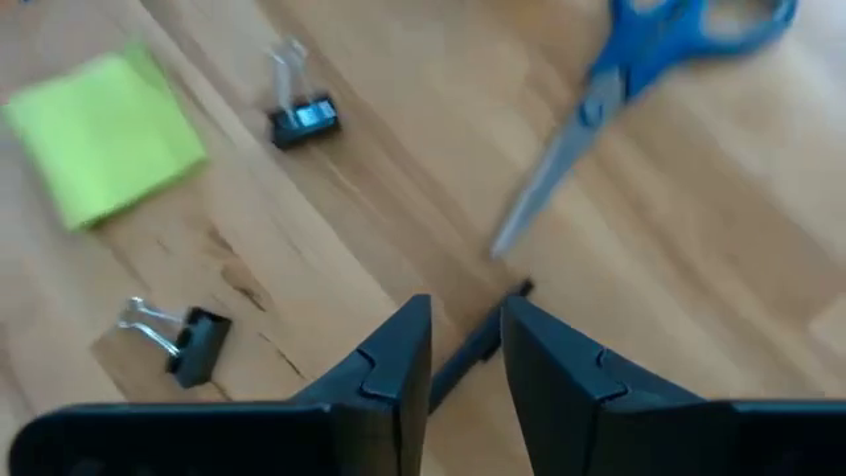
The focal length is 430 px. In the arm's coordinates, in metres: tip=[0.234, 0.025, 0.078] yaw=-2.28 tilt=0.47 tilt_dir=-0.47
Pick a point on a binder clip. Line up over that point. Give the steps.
Binder clip: pixel (194, 348)
Where the gripper would land: (477, 297)
Error right in the picture ≈ -0.130 m
Error up in the picture ≈ -0.023 m
Picture right, in the arm's axes = (cos(yaw), sin(yaw)) = (cos(-2.28), sin(-2.28)) = (-0.651, -0.759)
Picture up, in the arm's axes = (-sin(yaw), cos(yaw)) = (0.759, -0.651)
Move = error right × picture right + error up × picture up = -0.130 × (-0.651, -0.759) + (-0.023) × (0.759, -0.651) = (0.067, 0.114) m
New position = tip + move = (0.234, 0.025) + (0.067, 0.114) = (0.301, 0.139) m
Length of the move = √(0.067² + 0.114²) = 0.132 m
Lined up to begin with (within 0.02 m)? 0.132 ≥ 0.02, so no
